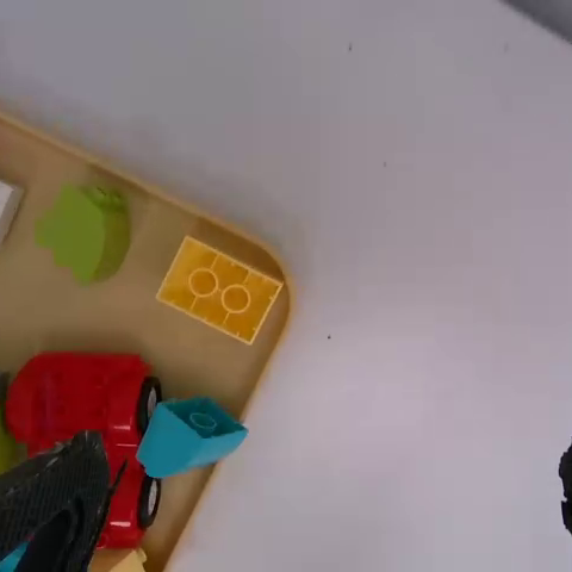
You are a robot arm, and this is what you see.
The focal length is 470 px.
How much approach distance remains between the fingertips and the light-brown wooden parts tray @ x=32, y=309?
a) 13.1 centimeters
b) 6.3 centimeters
a)
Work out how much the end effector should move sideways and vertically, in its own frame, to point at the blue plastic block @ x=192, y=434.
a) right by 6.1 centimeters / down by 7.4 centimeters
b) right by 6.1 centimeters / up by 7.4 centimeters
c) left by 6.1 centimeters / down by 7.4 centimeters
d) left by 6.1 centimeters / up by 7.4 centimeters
c)
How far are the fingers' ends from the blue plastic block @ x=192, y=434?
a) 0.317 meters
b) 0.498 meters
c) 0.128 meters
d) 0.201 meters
c)
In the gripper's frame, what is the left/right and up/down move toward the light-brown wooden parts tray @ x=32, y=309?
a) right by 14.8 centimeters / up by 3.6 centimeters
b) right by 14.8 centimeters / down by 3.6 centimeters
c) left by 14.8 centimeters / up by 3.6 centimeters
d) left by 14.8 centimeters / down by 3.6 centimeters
d)
